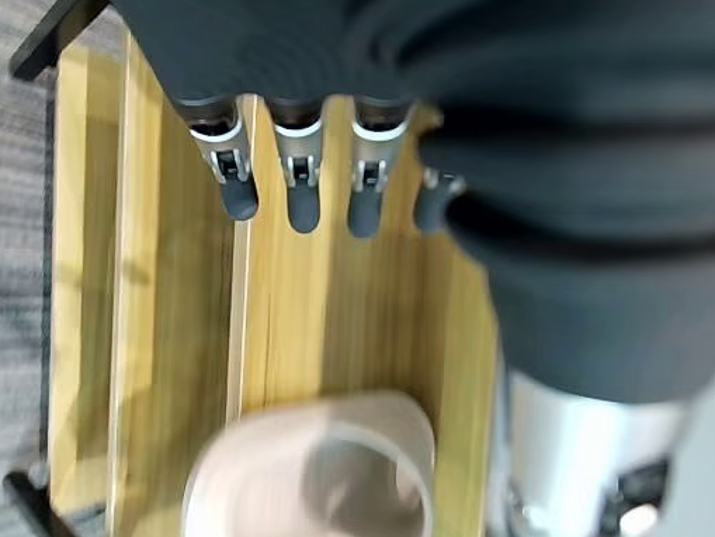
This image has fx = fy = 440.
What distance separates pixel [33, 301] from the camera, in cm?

It's 54.8 cm away.

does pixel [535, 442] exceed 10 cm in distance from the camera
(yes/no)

no

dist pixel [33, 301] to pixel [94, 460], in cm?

~21.3 cm

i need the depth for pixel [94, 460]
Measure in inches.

It's 20.3 in away.

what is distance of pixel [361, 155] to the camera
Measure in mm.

The depth is 139 mm.

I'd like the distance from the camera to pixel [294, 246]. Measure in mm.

298 mm or so.

